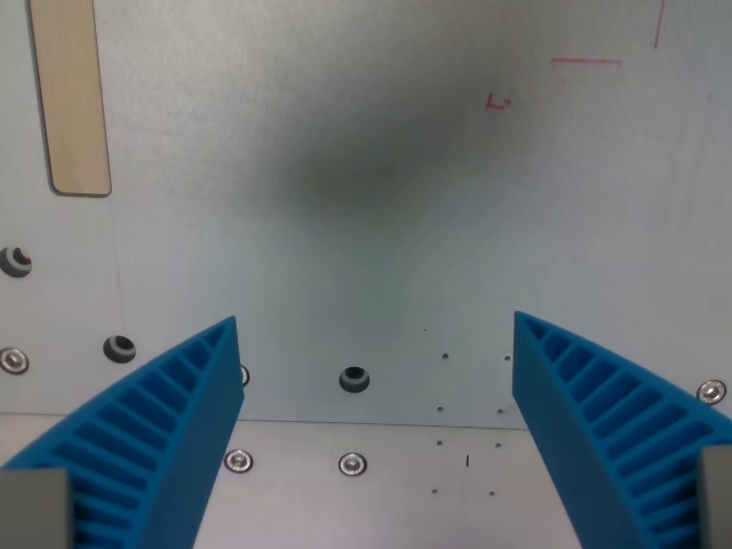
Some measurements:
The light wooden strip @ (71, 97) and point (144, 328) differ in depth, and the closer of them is the light wooden strip @ (71, 97).
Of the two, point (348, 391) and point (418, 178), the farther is point (348, 391).
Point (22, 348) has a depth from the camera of 39.8 centimeters.
